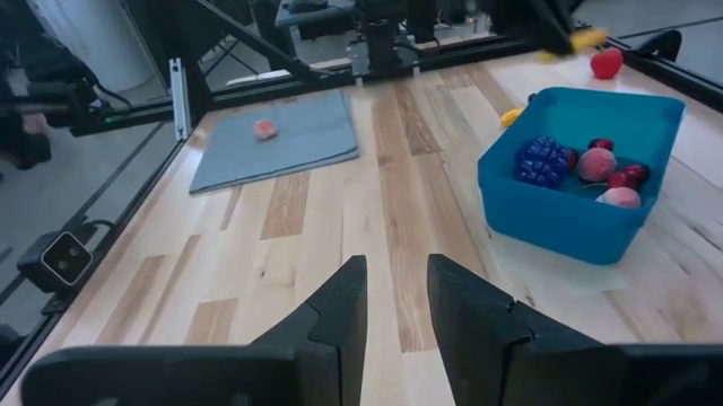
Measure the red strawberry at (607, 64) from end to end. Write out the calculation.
Real size: about 4.1 cm
Edges: (602, 50), (613, 77)
Size in the image = sqrt((613 - 602)^2 + (77 - 50)^2) = 29 px
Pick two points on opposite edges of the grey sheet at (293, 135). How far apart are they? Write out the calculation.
Real size: about 23.4 cm
Edges: (202, 157), (351, 122)
Size in the image = sqrt((351 - 202)^2 + (157 - 122)^2) = 153 px
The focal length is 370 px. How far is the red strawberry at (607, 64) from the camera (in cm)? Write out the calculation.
Depth = focal length * real size / size in the image = 370 * 4.1 / 29 = 52.3 cm
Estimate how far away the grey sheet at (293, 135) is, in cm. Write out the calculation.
Depth = focal length * real size / size in the image = 370 * 23.4 / 153 = 56.6 cm
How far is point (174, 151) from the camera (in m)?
0.596
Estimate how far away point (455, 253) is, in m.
0.328
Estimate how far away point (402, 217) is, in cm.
37.8
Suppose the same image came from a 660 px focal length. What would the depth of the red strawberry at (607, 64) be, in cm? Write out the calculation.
Depth = focal length * real size / size in the image = 660 * 4.1 / 29 = 93.3 cm
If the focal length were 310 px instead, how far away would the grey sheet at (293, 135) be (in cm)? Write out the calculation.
Depth = focal length * real size / size in the image = 310 * 23.4 / 153 = 47.4 cm
